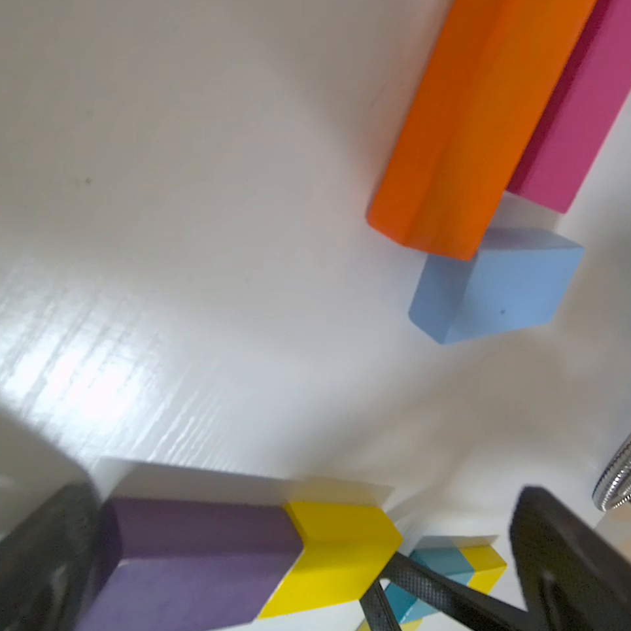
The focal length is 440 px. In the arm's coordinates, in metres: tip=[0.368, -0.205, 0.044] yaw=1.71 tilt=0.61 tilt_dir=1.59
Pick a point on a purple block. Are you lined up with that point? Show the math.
Purple block: pixel (194, 563)
Spot straight below the gripper: (246, 424)
Error right in the picture: about -0.022 m
Error up in the picture: about -0.016 m
Picture right, in the arm's axes = (cos(yaw), sin(yaw)) = (cos(1.71), sin(1.71)) = (-0.139, 0.990)
Picture up, in the arm's axes = (-sin(yaw), cos(yaw)) = (-0.990, -0.139)
Move = error right * picture right + error up * picture up = -0.022 * (-0.139, 0.990) + (-0.016) * (-0.990, -0.139) = (0.019, -0.020) m
Target = tip + move = (0.368, -0.205) + (0.019, -0.020) = (0.387, -0.225) m
Length of the move = sqrt(0.019^2 + (-0.020)^2) = 0.028 m
Lined up (within 0.02 m)? 0.028 >= 0.02, so no
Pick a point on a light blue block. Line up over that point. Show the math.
Light blue block: pixel (499, 291)
Spot straight below the gripper: (246, 424)
Error right in the picture: about 0.075 m
Error up in the picture: about 0.020 m
Picture right, in the arm's axes = (cos(yaw), sin(yaw)) = (cos(1.71), sin(1.71)) = (-0.139, 0.990)
Picture up, in the arm's axes = (-sin(yaw), cos(yaw)) = (-0.990, -0.139)
Move = error right * picture right + error up * picture up = 0.075 * (-0.139, 0.990) + 0.020 * (-0.990, -0.139) = (-0.030, 0.071) m
Target = tip + move = (0.368, -0.205) + (-0.030, 0.071) = (0.338, -0.134) m
Length of the move = sqrt((-0.030)^2 + 0.071^2) = 0.077 m
Lined up before moving (within 0.02 m)? 0.077 >= 0.02, so no
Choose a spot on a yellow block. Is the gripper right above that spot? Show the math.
Yellow block: pixel (351, 536)
Spot straight below the gripper: (246, 424)
Error right in the picture: about 0.029 m
Error up in the picture: about -0.060 m
Picture right, in the arm's axes = (cos(yaw), sin(yaw)) = (cos(1.71), sin(1.71)) = (-0.139, 0.990)
Picture up, in the arm's axes = (-sin(yaw), cos(yaw)) = (-0.990, -0.139)
Move = error right * picture right + error up * picture up = 0.029 * (-0.139, 0.990) + (-0.060) * (-0.990, -0.139) = (0.055, 0.037) m
Target = tip + move = (0.368, -0.205) + (0.055, 0.037) = (0.423, -0.168) m
Length of the move = sqrt(0.055^2 + 0.037^2) = 0.066 m
Lined up (within 0.02 m)? 0.066 >= 0.02, so no
